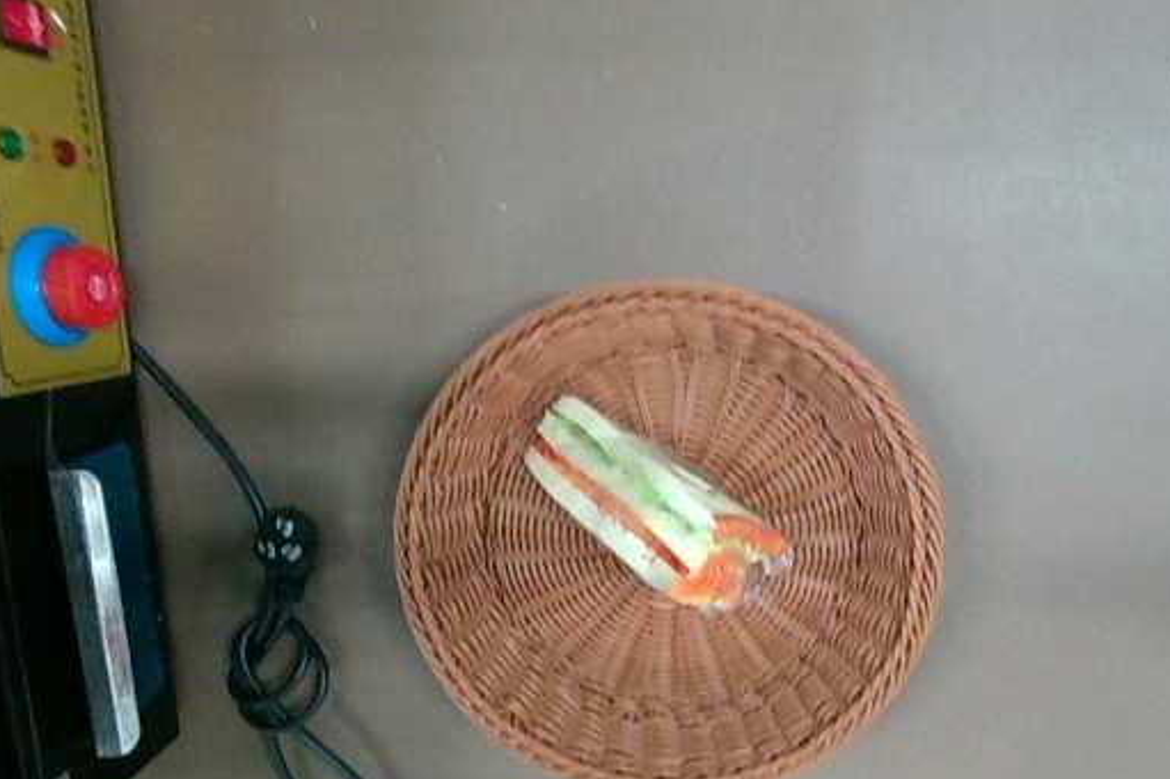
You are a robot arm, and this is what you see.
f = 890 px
Operator: need width of the sandwich
1. 5.3 centimeters
2. 7.6 centimeters
Robot: 1
Operator: What's the depth to the sandwich?
1. 78.5 centimeters
2. 42.1 centimeters
Robot: 2
Operator: Estimate the distance that separates the basket at (463, 594) and the sandwich at (653, 507).
1. 5.3 centimeters
2. 15.2 centimeters
3. 9.0 centimeters
4. 3.1 centimeters
Robot: 2
